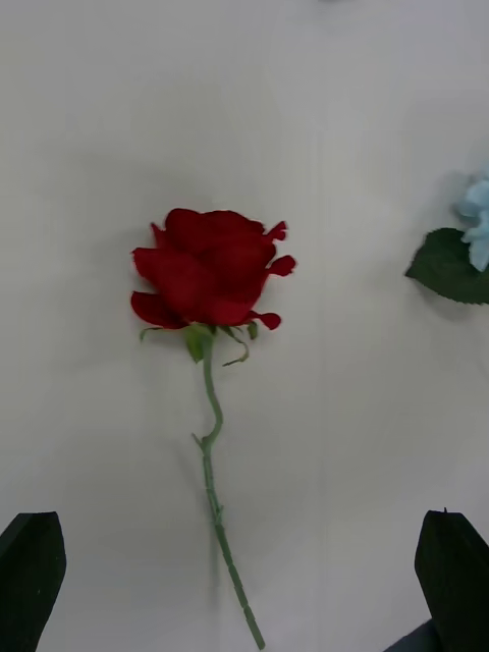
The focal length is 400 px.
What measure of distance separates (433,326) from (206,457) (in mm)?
247

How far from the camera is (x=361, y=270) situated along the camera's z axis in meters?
0.325

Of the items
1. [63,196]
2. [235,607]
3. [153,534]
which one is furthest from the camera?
[235,607]

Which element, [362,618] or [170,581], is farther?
[362,618]

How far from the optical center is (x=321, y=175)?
296 mm

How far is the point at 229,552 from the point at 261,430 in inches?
3.70

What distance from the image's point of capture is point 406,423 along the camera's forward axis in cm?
37.5

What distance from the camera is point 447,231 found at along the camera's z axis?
1.184 ft

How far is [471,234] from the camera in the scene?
34.1cm

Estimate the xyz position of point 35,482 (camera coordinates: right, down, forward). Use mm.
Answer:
(-118, 89, 225)

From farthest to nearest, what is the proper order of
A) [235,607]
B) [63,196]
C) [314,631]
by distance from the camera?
[314,631], [235,607], [63,196]

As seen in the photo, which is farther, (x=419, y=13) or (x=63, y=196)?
(x=419, y=13)

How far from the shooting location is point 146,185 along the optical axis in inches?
9.29

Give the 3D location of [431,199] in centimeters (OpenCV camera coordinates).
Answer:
(17.0, -11.4, 35.6)

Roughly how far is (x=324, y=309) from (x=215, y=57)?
186mm

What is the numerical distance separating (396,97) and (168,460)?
0.332 metres

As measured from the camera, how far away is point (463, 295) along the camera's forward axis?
0.341 m

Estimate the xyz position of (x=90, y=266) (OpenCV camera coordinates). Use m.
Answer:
(-0.086, -0.034, 0.226)

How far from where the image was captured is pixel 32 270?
0.213 meters

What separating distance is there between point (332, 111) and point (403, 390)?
245 millimetres

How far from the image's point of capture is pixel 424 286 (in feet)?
1.197

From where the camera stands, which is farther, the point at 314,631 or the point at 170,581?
the point at 314,631

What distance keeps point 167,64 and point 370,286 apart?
217 millimetres
